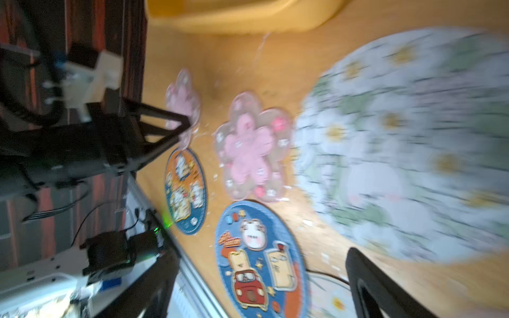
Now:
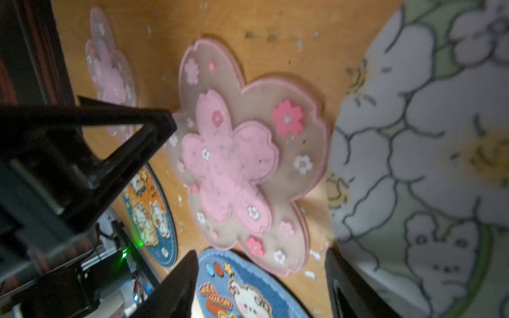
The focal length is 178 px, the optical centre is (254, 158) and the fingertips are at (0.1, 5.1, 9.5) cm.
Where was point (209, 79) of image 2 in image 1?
[246, 108]
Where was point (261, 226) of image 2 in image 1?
[264, 178]
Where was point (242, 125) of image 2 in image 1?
[259, 128]
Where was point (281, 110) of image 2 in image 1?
[276, 121]
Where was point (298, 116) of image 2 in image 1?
[282, 123]
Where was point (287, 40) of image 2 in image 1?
[281, 95]
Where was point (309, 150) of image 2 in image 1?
[286, 136]
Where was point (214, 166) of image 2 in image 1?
[242, 150]
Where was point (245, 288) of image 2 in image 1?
[251, 222]
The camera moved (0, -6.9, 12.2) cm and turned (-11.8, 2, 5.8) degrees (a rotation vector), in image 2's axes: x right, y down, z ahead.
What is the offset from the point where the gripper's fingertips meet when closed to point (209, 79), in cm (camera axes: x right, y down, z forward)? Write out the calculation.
In image 1: (246, 108)
Lens distortion: small, but non-square pixels can throw off triangulation
Depth by eye ≈ 11.9 cm
Right of the camera ≈ -3.0 cm
Down from the camera ≈ -4.9 cm
Offset = (right, down, depth) - fingertips = (-3.0, -4.9, 11.9) - (0.1, 5.1, 9.5) = (-3.1, -10.0, 2.4) cm
Would the fingertips close on that exact spot? no
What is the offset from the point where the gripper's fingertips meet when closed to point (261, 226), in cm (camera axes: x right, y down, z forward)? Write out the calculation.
In image 1: (264, 178)
Lens distortion: small
Without the rotation = (264, 178) rotated by (11.8, -2, -5.8) degrees = (258, 140)
Disparity in y = 140 - 226 = -86 px
Pixels from centre = 140 - 158 = -18 px
Depth = (focal length × move down - pixels from centre × move ahead) / disparity = (178 × (-6.9) - (-18) × 12.2) / (-86) = (-1228.2 - (-219.6)) / (-86) = -1008.6 / (-86) = 11.7 cm
Right of the camera ≈ 0.4 cm
Down from the camera ≈ 4.2 cm
Offset = (right, down, depth) - fingertips = (0.4, 4.2, 11.7) - (0.1, 5.1, 9.5) = (0.3, -0.9, 2.2) cm
Would the fingertips close on that exact spot? no
